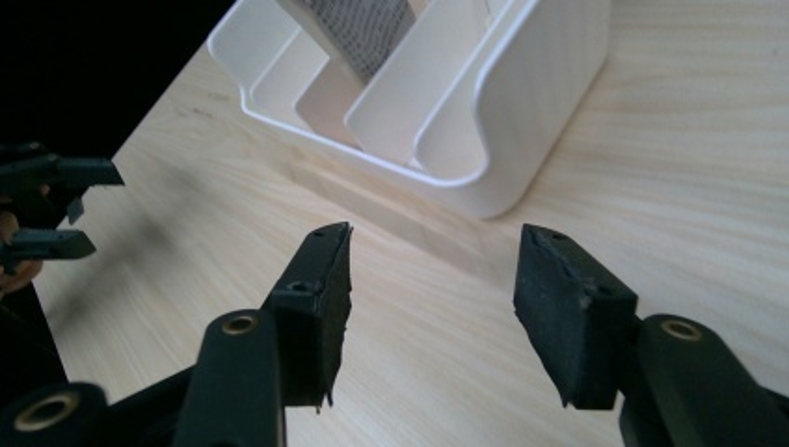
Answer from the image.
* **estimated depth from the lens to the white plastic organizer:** 196 mm.
